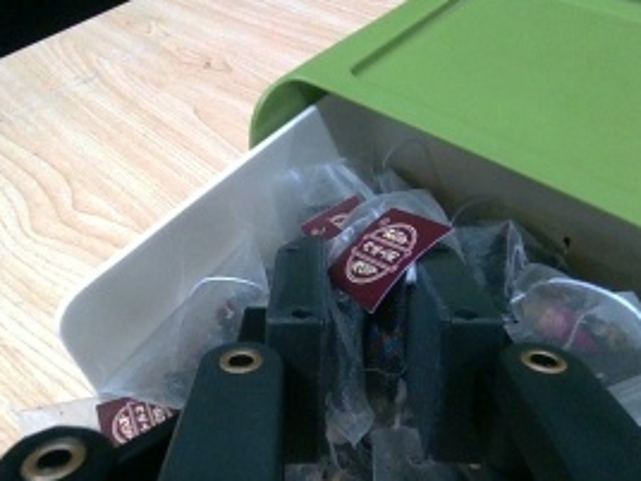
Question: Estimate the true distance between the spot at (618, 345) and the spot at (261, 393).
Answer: 6.7 cm

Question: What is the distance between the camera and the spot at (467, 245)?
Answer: 14.8 cm

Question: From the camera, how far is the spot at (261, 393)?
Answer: 6.4 cm

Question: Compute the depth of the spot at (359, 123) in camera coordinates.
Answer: 17.7 cm

